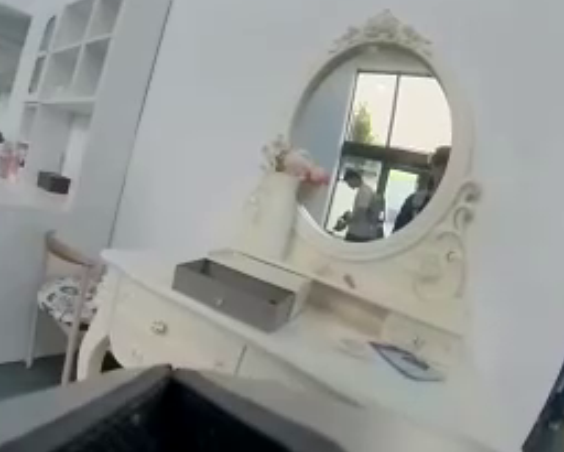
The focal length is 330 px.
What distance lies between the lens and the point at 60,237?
1.19 metres

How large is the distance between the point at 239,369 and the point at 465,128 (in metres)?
0.77

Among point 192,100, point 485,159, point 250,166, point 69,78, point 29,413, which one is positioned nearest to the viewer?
point 29,413

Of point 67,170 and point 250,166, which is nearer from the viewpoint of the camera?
point 250,166

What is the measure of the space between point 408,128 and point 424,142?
56mm

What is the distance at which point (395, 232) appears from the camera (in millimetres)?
883

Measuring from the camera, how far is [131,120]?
1.36 metres

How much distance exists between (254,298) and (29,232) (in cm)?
103.5

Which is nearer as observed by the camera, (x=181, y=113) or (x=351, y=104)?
(x=351, y=104)

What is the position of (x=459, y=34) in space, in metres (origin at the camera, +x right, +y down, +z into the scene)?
(0.503, -0.497, 0.822)

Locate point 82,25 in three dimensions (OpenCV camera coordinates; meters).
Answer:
(-1.015, -1.105, 1.390)

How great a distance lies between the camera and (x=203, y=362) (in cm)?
64.8

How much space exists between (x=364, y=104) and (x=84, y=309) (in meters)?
1.17

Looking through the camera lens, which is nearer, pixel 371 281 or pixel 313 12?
pixel 371 281

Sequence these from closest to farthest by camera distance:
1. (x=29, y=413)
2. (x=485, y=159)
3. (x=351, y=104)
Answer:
(x=29, y=413), (x=485, y=159), (x=351, y=104)

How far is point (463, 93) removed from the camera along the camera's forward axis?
818 millimetres

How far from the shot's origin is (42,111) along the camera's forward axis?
144.2cm

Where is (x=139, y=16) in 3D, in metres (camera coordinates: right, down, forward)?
(-0.592, -0.959, 1.242)

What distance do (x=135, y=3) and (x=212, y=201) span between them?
986 mm

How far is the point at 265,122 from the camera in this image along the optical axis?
1.08 m

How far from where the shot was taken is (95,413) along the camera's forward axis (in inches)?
2.70

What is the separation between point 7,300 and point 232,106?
3.930 feet

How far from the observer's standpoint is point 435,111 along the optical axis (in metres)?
0.88
